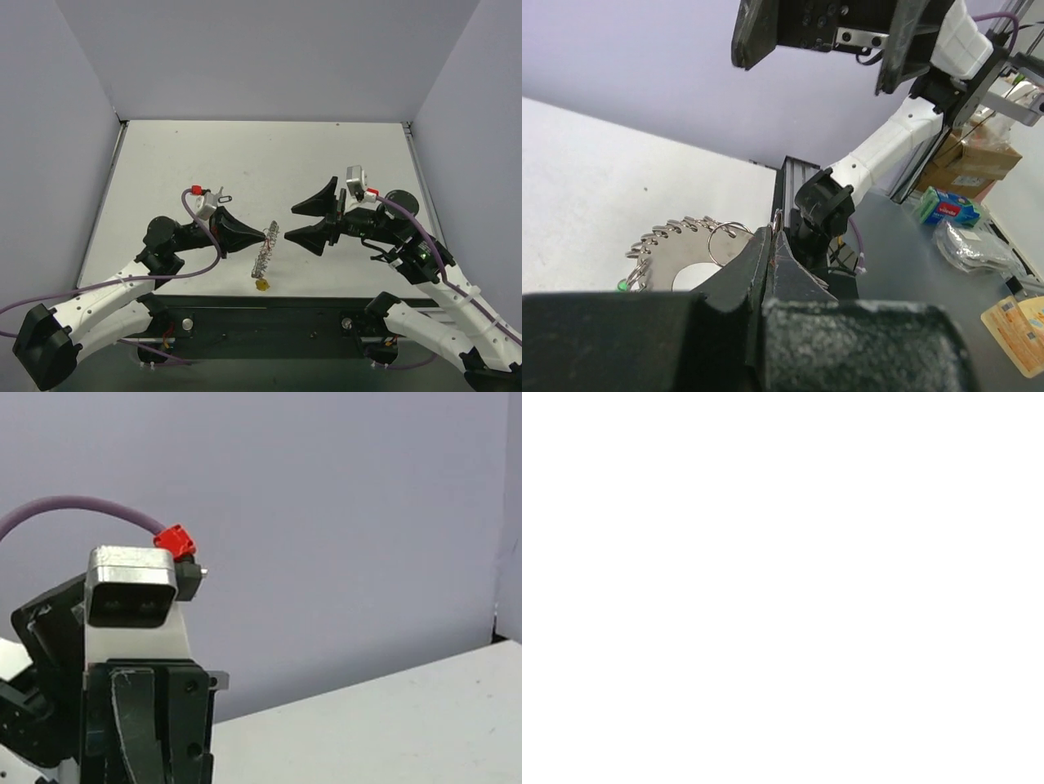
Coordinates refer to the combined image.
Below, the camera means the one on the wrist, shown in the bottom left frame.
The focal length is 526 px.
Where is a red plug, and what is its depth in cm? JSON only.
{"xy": [177, 539], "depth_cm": 25.4}
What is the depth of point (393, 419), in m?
0.714
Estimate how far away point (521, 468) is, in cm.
74.2
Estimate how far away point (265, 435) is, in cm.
68.4
